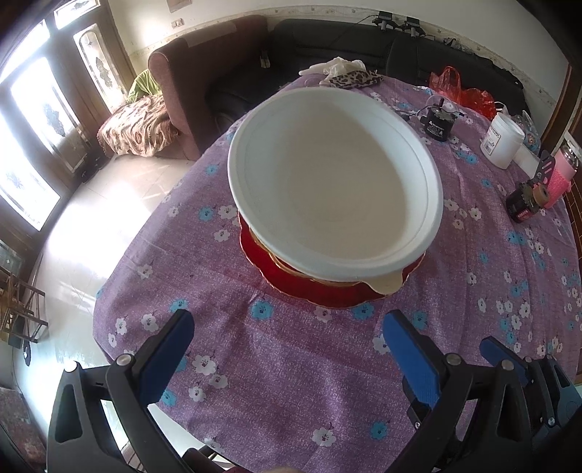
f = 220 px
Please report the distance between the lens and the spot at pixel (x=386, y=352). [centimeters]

19.7 cm

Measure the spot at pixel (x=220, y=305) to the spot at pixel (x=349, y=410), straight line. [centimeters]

17.5 cm

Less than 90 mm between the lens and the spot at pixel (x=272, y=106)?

No

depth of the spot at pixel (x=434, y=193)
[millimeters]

134 mm

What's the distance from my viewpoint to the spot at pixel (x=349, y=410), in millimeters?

171 mm

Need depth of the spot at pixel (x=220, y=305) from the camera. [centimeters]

22.9 cm

